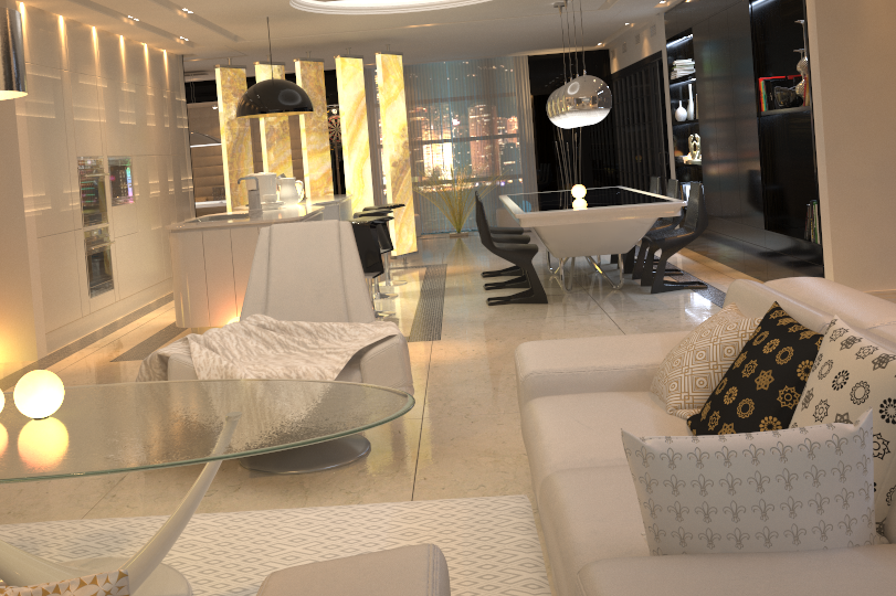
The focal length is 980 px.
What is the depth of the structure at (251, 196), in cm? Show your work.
Edge pixels: (247, 175), (252, 213)
Actual size ≈ 30.5 cm
Size in the image = √((252 - 247)² + (213 - 175)²) = 38 px
Depth = focal length × actual size / size in the image = 980 × 30.5 / 38 = 786.6 cm
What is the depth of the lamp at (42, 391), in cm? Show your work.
Edge pixels: (13, 394), (64, 394)
Actual size ≈ 15.6 cm
Size in the image = 64 - 13 = 51 px
Depth = focal length × actual size / size in the image = 980 × 15.6 / 51 = 299.8 cm
